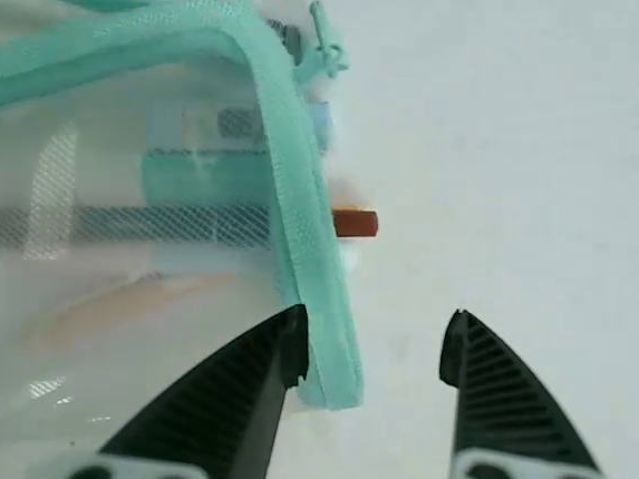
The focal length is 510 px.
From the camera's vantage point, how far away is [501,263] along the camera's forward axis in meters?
0.214

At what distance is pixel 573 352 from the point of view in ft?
0.761

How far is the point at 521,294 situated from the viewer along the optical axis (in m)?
0.220

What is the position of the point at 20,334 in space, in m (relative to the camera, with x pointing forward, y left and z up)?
(0.214, 0.126, -0.040)

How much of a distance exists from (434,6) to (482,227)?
8.7 centimetres

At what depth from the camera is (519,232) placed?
0.210 meters

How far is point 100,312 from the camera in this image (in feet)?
0.697

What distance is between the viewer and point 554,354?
0.232m

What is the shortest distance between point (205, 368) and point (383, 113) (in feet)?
0.414

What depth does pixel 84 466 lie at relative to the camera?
7.7 cm

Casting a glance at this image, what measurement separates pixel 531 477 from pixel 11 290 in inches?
8.13

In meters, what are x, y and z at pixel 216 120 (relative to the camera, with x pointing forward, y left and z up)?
(0.194, 0.039, 0.046)

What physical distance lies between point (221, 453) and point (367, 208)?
13.6 centimetres

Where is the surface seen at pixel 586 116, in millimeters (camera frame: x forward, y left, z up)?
(199, -104, 48)

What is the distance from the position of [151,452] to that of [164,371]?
0.145 meters

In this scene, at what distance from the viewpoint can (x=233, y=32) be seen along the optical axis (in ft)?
0.539

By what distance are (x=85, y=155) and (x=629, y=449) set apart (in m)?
0.286

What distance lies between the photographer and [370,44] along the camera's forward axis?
0.615 ft
